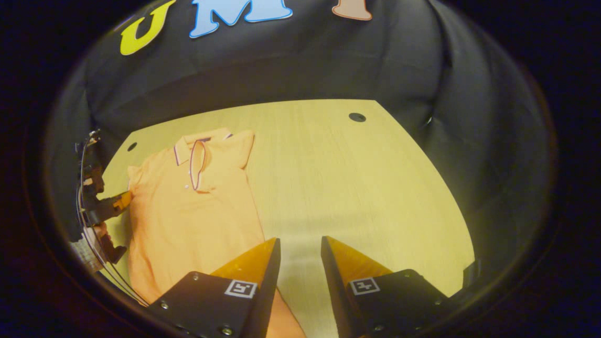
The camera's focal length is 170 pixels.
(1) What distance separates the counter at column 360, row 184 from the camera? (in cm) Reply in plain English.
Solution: The counter at column 360, row 184 has a depth from the camera of 30.1 centimeters.
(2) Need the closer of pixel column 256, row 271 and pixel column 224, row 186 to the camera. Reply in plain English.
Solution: Of pixel column 256, row 271 and pixel column 224, row 186, nearest the camera position is pixel column 256, row 271.
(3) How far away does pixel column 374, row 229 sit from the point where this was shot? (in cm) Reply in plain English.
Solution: The z-distance from the camera to pixel column 374, row 229 is 23.6 centimeters.
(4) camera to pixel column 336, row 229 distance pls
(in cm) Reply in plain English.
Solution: From where the picture was taken, pixel column 336, row 229 is about 24.2 centimeters away.
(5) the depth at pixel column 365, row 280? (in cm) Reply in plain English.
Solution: The camera depth at pixel column 365, row 280 is 6.6 centimeters.
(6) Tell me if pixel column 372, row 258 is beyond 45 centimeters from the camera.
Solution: no
